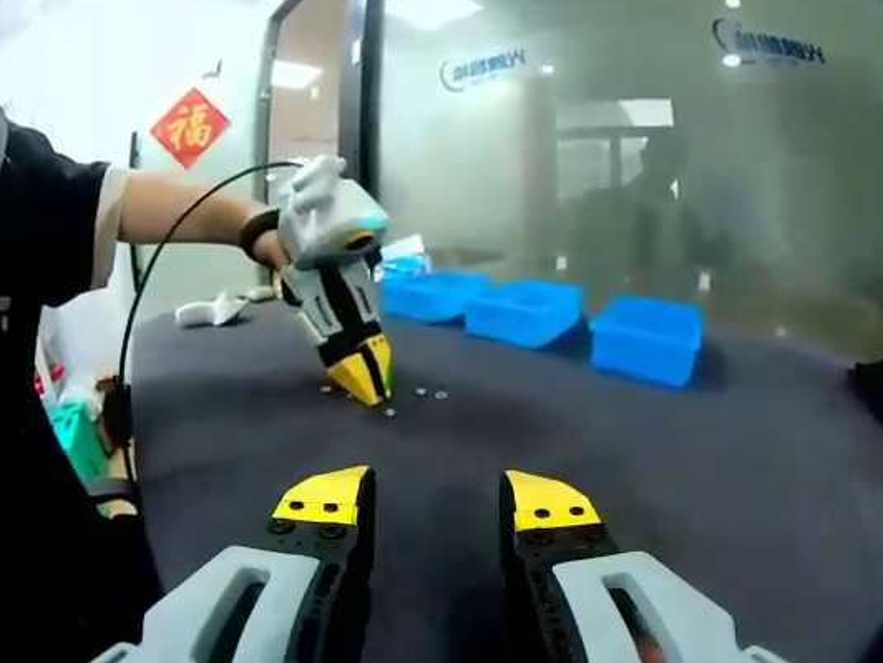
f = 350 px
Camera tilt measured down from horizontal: 18°
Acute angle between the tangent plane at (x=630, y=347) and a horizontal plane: 84°
